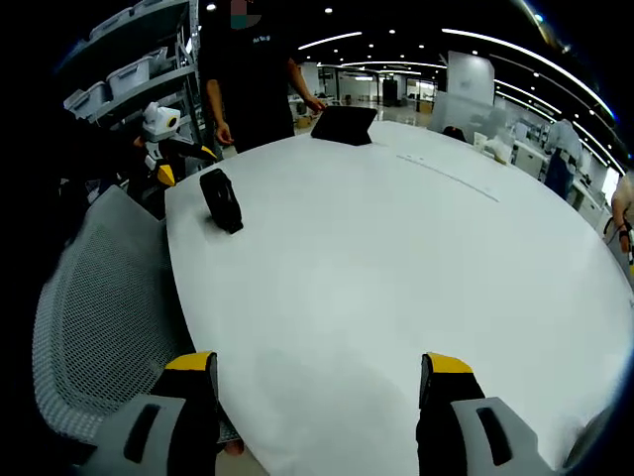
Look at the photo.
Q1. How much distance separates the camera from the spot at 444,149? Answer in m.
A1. roughly 0.601 meters

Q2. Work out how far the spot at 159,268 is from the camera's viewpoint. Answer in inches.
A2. roughly 10.4 inches

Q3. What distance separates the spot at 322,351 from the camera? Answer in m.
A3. roughly 0.169 meters

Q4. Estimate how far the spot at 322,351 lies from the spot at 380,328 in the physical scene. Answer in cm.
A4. roughly 5.8 centimeters

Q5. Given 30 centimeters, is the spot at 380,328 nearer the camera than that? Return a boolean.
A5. true

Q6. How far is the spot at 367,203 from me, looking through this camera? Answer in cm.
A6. roughly 33.3 centimeters

